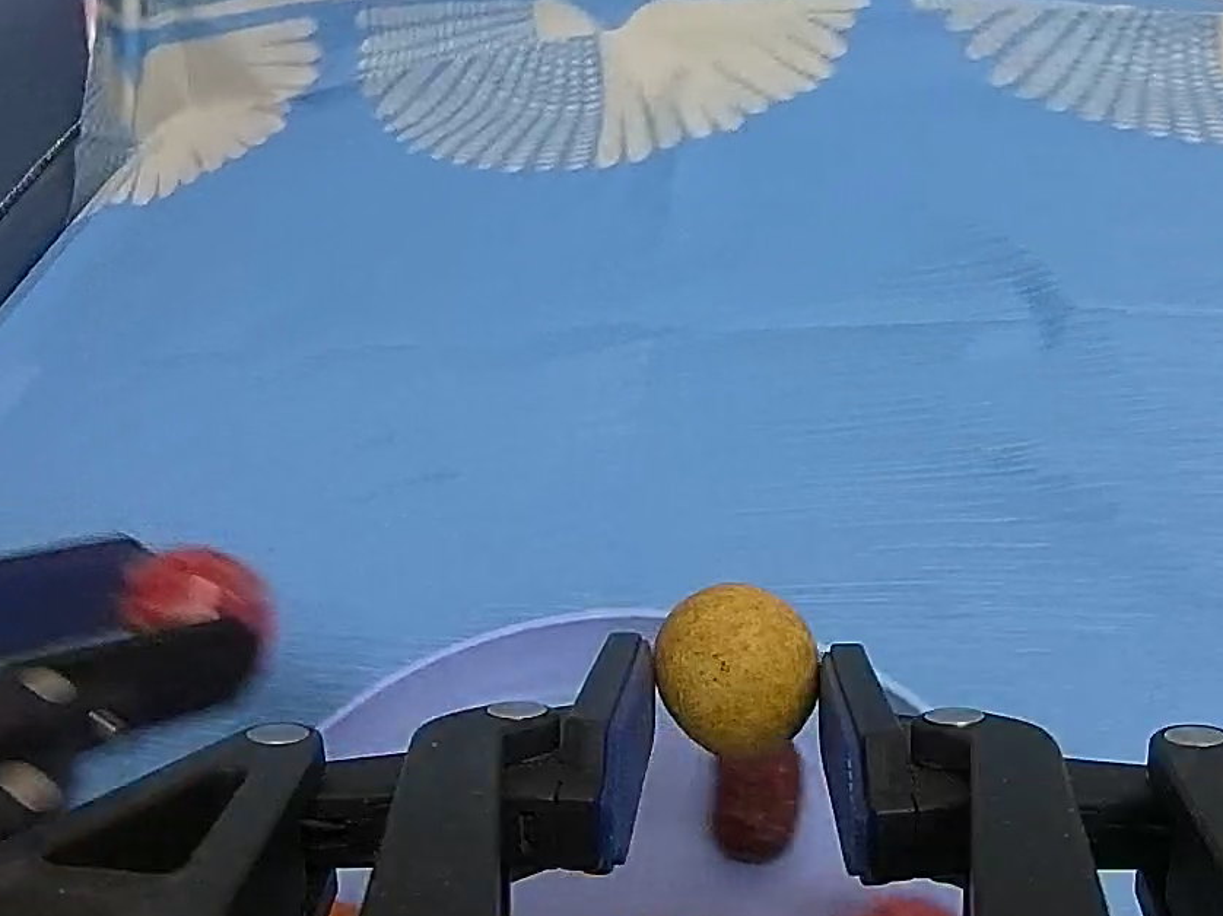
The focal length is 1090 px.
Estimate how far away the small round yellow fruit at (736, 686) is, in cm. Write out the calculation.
Real span ≈ 2.3 cm
Edges: (736, 584), (736, 754)
Span in the image = 754 - 584 = 170 px
Distance = focal length · real span / span in the image = 1090 · 2.3 / 170 = 14.7 cm
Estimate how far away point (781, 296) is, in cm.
39.0
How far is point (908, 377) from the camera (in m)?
0.355
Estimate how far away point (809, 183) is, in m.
0.434
